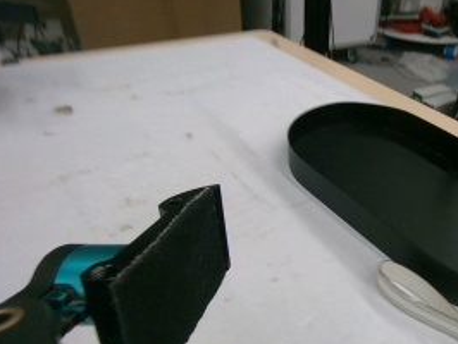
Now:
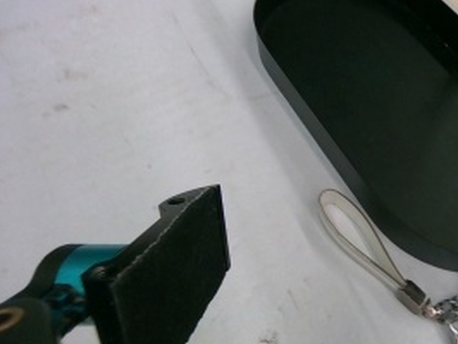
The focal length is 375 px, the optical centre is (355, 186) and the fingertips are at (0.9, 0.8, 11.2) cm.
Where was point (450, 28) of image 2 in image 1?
[439, 142]
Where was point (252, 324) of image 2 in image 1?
out of view
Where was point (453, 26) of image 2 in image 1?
[442, 140]
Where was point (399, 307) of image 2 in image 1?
out of view
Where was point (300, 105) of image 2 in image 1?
[339, 199]
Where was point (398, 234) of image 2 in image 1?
[452, 288]
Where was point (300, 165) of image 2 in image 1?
[350, 251]
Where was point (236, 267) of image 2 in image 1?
[315, 341]
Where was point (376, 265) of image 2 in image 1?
[444, 315]
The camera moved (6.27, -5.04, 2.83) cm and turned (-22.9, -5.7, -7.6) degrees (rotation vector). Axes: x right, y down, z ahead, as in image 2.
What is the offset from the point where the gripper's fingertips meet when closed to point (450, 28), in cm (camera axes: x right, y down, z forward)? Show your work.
In image 1: (439, 142)
Lens distortion: small
Without the rotation = (439, 142) rotated by (22.9, 5.7, 7.6) degrees = (511, -14)
Parallax in x = 511 - 450 = 61 px
Pixels from centre = 511 - 355 = 156 px
Depth = (focal length · move right - pixels from centre · move ahead) / parallax = (375 · 6.27 - 156 · 2.83) / 61 = (2351.25 - 441.48) / 61 = 1909.77 / 61 = 31.3 cm
Right of the camera = (x - centre x) · depth / focal length = (450 - 355) · 31.3 / 375 = 7.9 cm
Down from the camera = (y - centre y) · depth / focal length = (28 - 186) · 31.3 / 375 = -13.2 cm
Offset = (right, down, depth) - fingertips = (7.9, -13.2, 31.3) - (0.9, 0.8, 11.2) = (7.0, -14.0, 20.1) cm
Between the fingers? no
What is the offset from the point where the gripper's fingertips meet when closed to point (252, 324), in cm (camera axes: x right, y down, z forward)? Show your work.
In image 1: out of view, so can't triangulate
Depth ≈ 20.2 cm
Right of the camera = (x - centre x) · depth / focal length = (252 - 355) · 20.2 / 375 = -5.5 cm
Down from the camera = (y - centre y) · depth / focal length = (324 - 186) · 20.2 / 375 = 7.4 cm
Offset = (right, down, depth) - fingertips = (-5.5, 7.4, 20.2) - (0.9, 0.8, 11.2) = (-6.4, 6.6, 9.0) cm
Between the fingers? no
